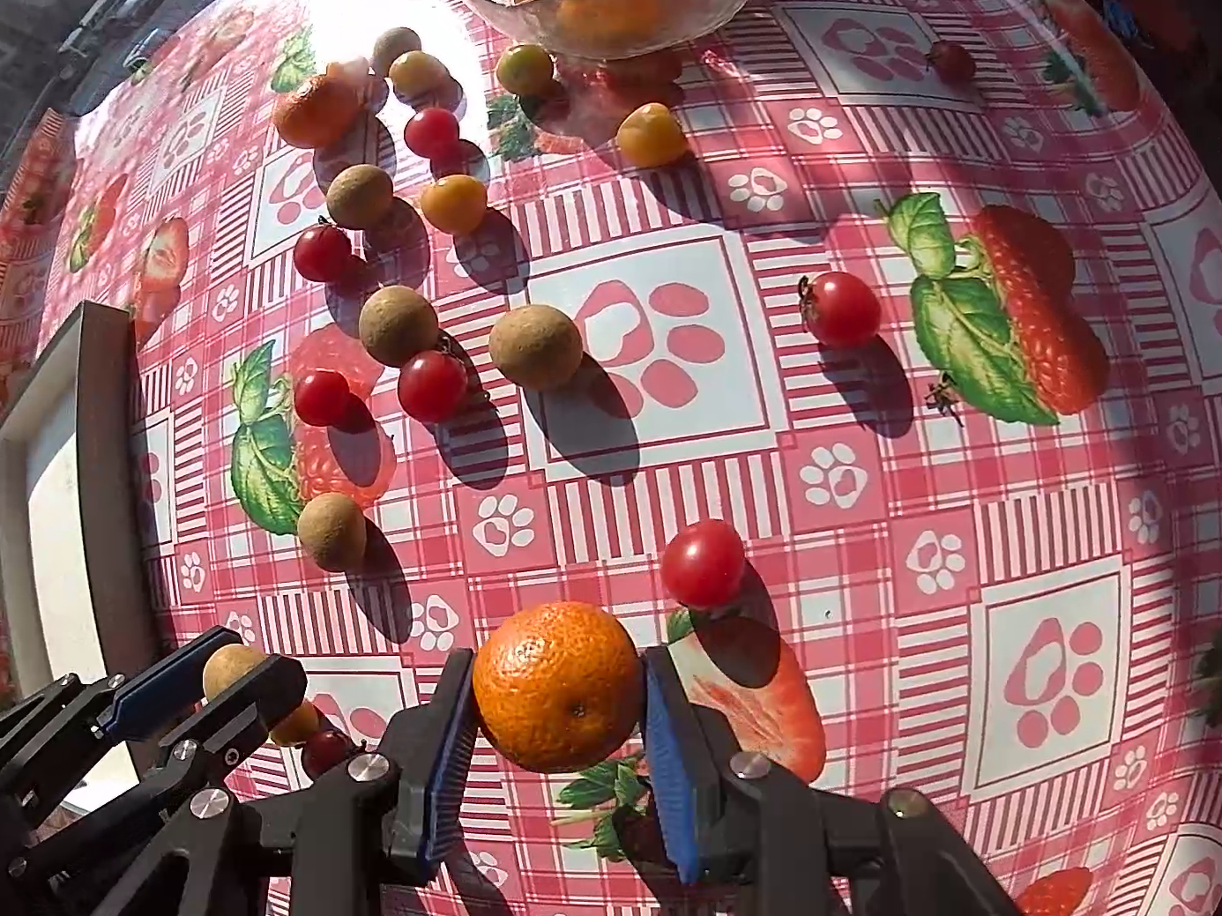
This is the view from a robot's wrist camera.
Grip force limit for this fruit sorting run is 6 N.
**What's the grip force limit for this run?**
The grip force limit is 6 N.

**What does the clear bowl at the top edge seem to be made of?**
It looks like clear glass or plastic.

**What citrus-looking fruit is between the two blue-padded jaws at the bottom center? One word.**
mandarin

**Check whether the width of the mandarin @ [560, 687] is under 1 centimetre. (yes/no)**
no

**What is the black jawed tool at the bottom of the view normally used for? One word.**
gripping

